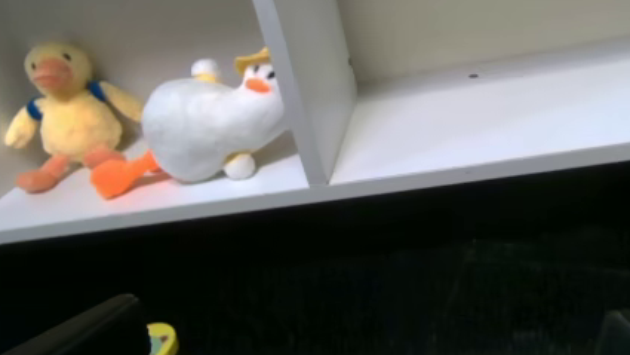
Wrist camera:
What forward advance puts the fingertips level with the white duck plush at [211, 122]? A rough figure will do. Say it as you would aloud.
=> twenty-three centimetres
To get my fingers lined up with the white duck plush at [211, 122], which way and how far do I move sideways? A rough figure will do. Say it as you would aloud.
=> twelve centimetres left
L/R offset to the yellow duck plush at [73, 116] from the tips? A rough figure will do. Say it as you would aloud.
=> twenty-seven centimetres left
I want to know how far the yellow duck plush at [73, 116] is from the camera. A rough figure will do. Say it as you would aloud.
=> forty-two centimetres
